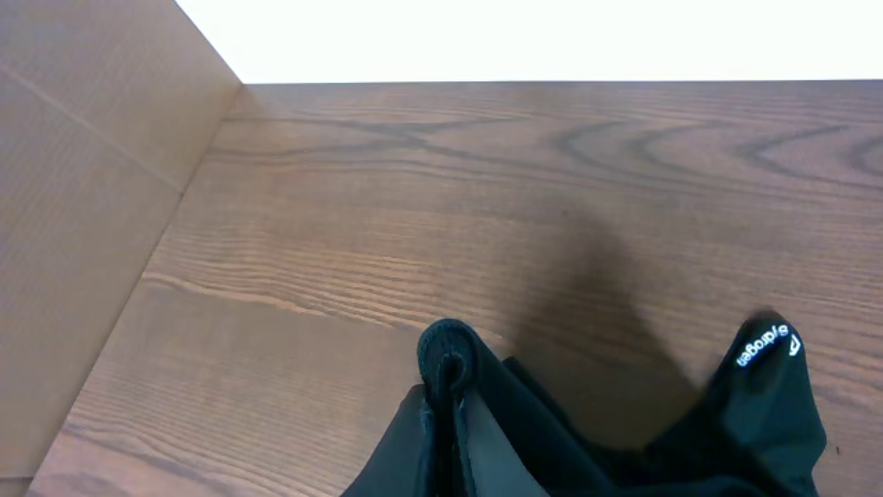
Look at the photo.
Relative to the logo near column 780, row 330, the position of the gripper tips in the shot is lower.
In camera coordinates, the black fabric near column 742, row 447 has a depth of 35.1 cm.
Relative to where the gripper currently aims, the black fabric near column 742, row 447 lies 23.7 cm to the right and 22.4 cm down.
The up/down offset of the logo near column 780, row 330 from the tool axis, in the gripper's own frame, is 15.5 cm down.
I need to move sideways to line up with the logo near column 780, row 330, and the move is 28.4 cm to the right.
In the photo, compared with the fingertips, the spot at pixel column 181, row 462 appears lower.
